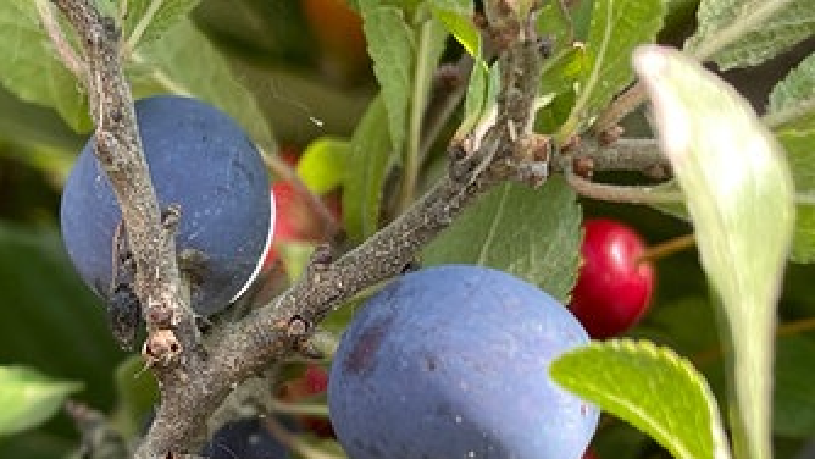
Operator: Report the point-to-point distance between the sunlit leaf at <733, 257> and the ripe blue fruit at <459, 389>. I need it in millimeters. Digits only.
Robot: 17
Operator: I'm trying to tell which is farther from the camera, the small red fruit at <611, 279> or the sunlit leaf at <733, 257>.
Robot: small red fruit
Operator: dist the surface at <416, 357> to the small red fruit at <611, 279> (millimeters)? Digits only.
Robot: 47
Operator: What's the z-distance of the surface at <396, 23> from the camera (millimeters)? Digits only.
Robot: 159
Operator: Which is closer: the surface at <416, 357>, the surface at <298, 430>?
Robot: surface at <416, 357>
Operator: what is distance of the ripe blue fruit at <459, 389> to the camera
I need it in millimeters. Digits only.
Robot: 138
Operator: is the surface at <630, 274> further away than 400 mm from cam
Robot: No
